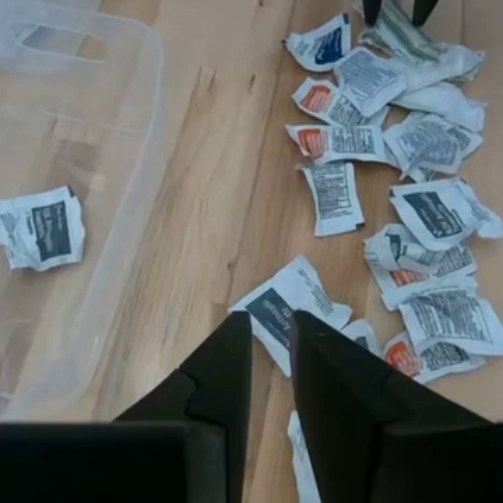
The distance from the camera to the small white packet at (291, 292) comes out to twenty-five centimetres.
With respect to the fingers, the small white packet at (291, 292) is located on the right.
